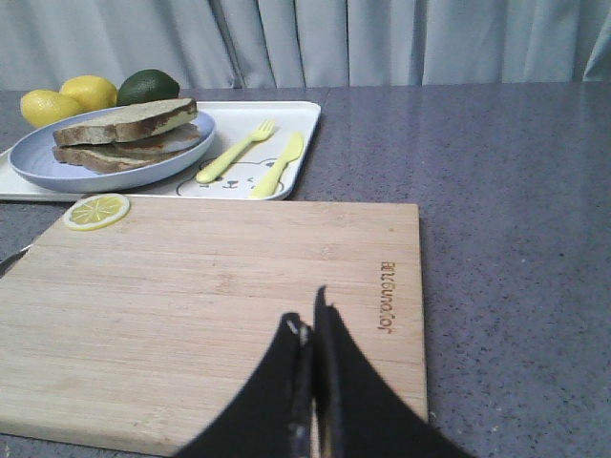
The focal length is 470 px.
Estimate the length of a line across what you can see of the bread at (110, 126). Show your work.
True size ≈ 16.4 cm
Edges: (55, 138), (197, 109)
Size in the image = sqrt((197 - 55)^2 + (138 - 109)^2) = 145 px
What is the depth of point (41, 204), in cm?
49.8
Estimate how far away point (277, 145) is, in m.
0.569
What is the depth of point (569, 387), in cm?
27.2
